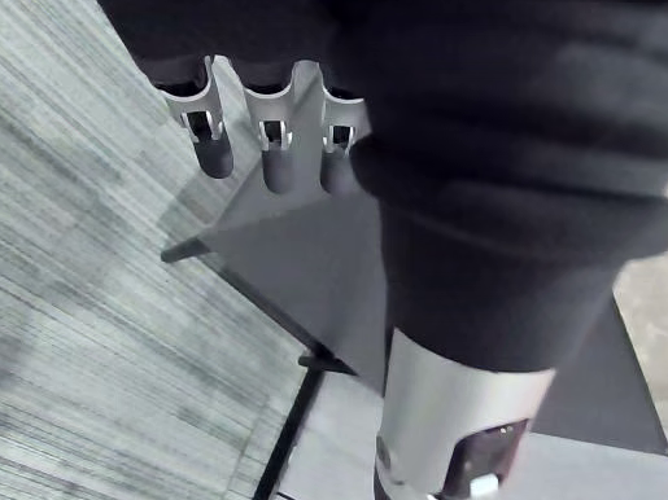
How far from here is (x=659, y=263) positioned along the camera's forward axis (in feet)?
0.740

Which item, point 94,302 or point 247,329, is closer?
point 94,302

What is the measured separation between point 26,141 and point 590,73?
70.1 centimetres

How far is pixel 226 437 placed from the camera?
748mm

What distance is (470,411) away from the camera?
8.0 cm

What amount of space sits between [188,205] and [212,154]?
60.6 centimetres

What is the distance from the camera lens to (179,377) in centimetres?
69.9

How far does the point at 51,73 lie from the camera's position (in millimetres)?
590

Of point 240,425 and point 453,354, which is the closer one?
point 453,354

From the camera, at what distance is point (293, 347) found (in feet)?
2.836

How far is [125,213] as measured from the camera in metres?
0.642

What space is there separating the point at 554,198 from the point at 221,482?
842 millimetres

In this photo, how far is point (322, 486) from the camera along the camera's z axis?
0.709 metres

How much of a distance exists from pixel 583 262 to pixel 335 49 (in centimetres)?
5.1

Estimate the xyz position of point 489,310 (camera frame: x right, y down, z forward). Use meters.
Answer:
(0.028, 0.011, 0.069)

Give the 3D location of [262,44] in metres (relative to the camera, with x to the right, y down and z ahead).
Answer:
(-0.013, -0.036, 0.069)

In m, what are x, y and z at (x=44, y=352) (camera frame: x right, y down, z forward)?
(-0.398, 0.142, 0.563)

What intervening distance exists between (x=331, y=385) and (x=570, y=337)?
32.41 inches

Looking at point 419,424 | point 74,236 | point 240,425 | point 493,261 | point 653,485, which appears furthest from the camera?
point 240,425

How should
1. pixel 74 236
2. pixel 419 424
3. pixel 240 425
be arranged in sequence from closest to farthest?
pixel 419 424, pixel 74 236, pixel 240 425

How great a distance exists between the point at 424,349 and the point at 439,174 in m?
0.038

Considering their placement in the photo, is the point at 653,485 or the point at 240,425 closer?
the point at 653,485

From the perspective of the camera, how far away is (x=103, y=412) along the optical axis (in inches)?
24.42
